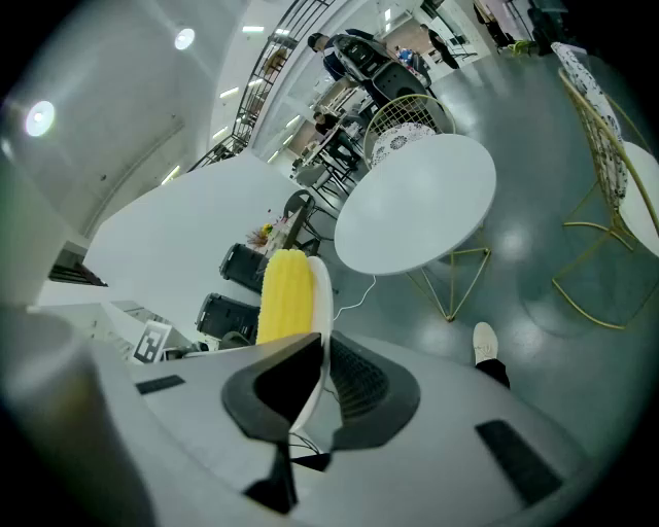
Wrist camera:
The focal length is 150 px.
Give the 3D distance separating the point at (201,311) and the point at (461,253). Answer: 2690 mm
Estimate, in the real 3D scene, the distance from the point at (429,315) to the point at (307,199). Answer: 2194 mm
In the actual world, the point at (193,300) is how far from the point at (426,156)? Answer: 2933 mm
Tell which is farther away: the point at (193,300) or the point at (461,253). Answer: the point at (193,300)
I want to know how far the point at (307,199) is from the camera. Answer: 2315 mm
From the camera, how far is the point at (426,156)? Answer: 366 mm
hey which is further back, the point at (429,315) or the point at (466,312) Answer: the point at (429,315)
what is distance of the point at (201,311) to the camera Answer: 1644 mm
